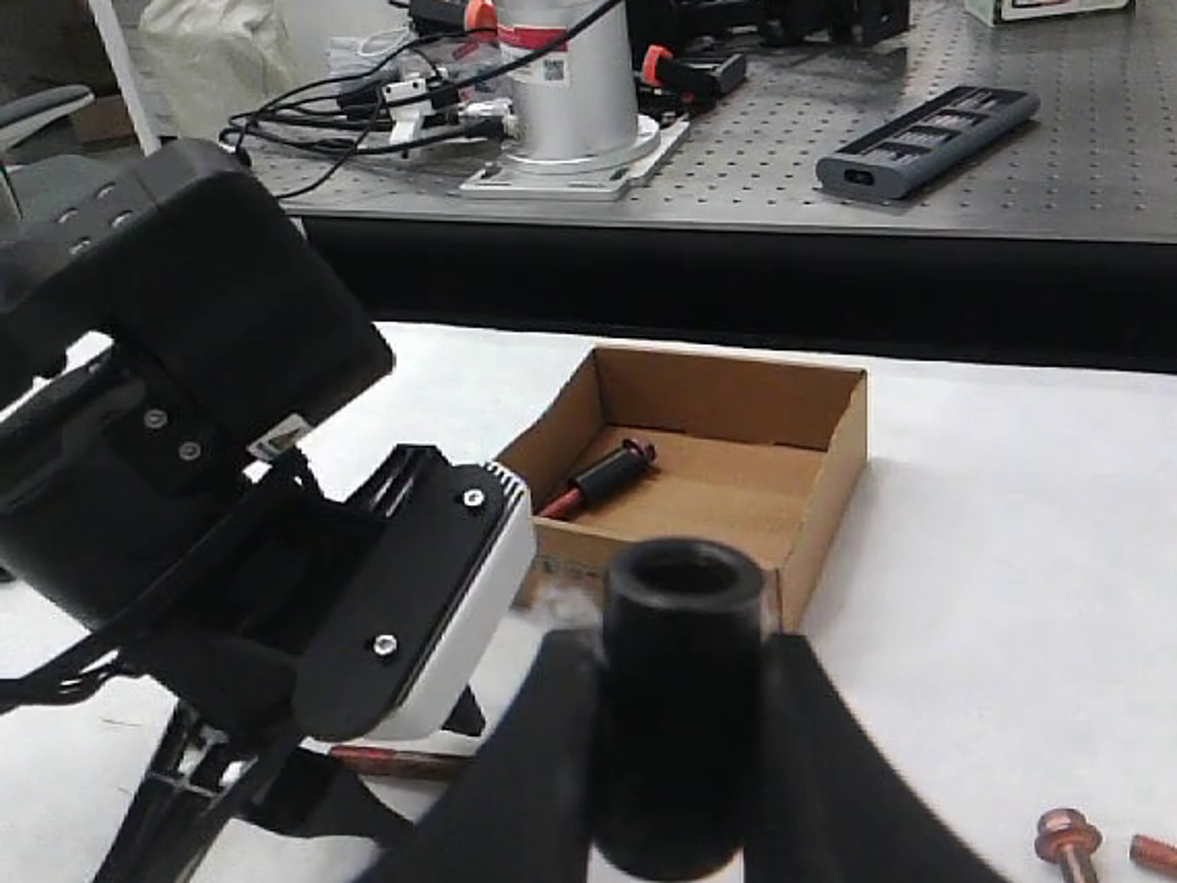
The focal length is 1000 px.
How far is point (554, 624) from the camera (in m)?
0.43
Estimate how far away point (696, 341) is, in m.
0.68
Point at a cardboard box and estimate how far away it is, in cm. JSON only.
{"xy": [826, 481], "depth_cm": 43.3}
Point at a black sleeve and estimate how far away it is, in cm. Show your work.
Location: (678, 642)
Edges: (668, 882), (689, 536)
Apparent size = √((689 - 668)² + (882 - 536)²) = 347 px
Real size ≈ 3.6 cm
Depth = focal length × real size / apparent size = 1000 × 3.6 / 347 = 10.4 cm
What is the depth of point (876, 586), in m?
0.43
